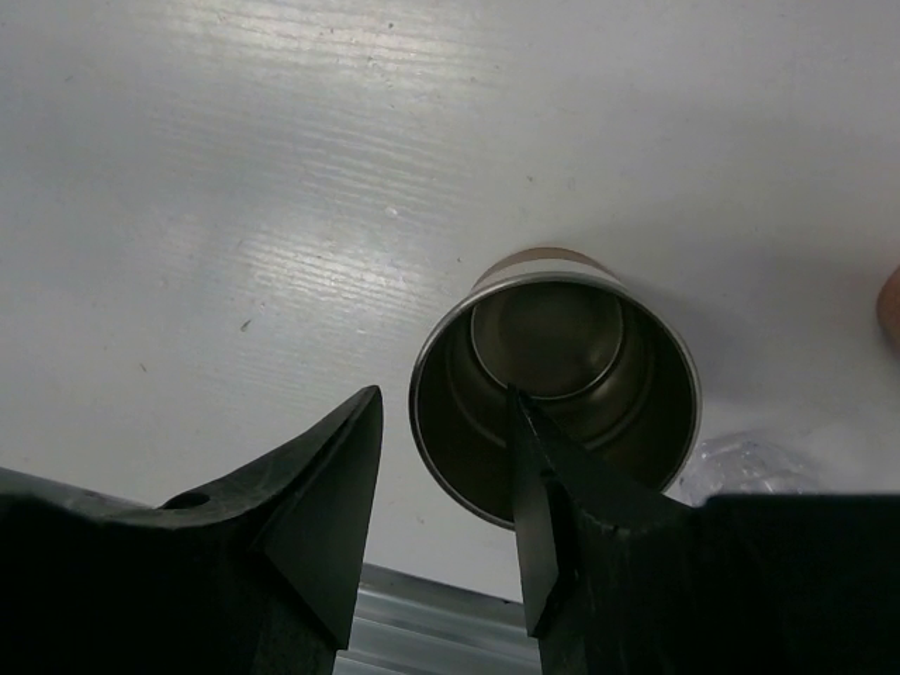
Input: For alignment with the brown metallic cup at pixel (556, 380), would you move the gripper left or right?
(a) left
(b) right
Output: b
Input: Along the approach vector, what's the offset from the TCP to the brown metallic cup at pixel (556, 380)?
(a) 25 millimetres
(b) 13 millimetres
(c) 47 millimetres
Output: c
